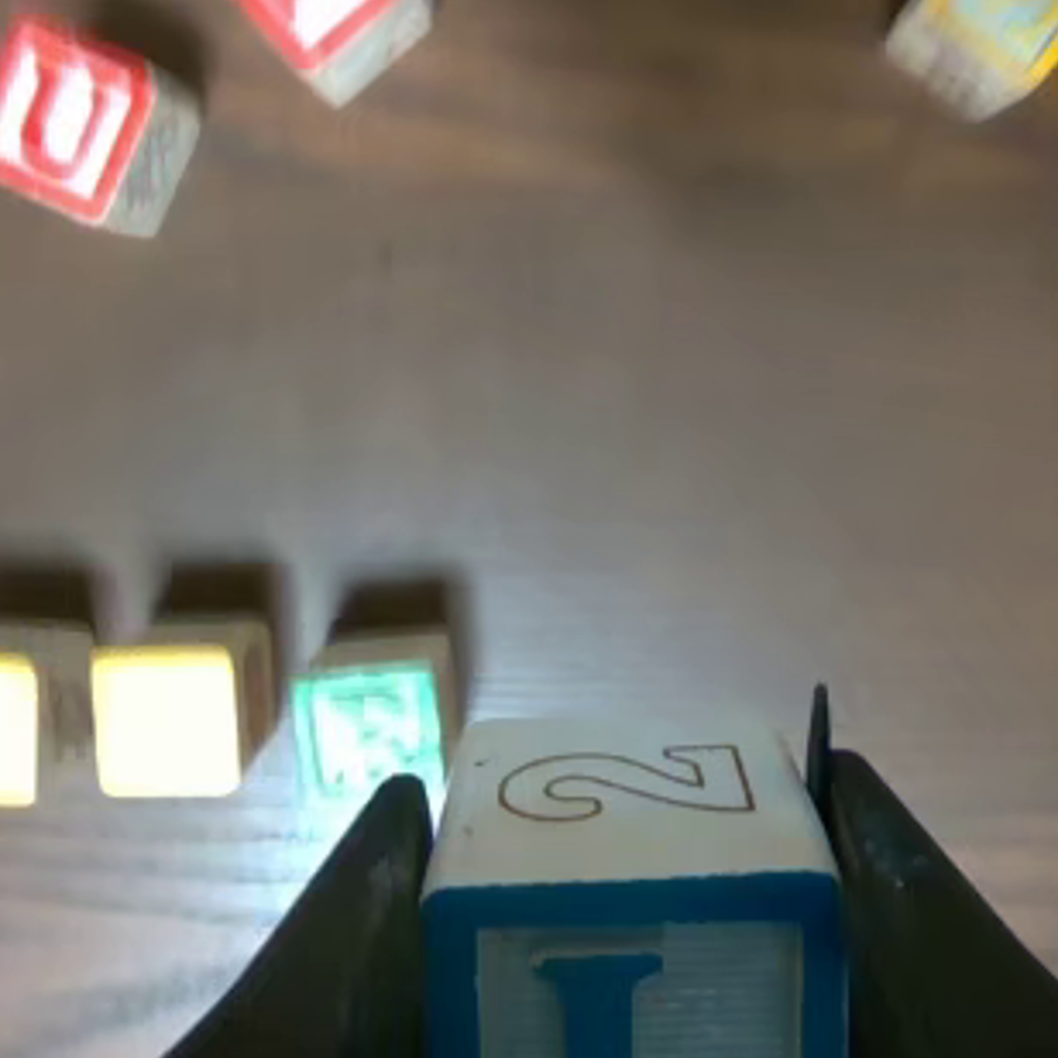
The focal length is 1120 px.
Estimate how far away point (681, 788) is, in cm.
8.5
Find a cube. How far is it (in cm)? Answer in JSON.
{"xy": [630, 908], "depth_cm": 7.2}
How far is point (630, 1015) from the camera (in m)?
0.07
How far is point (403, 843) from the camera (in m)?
0.08
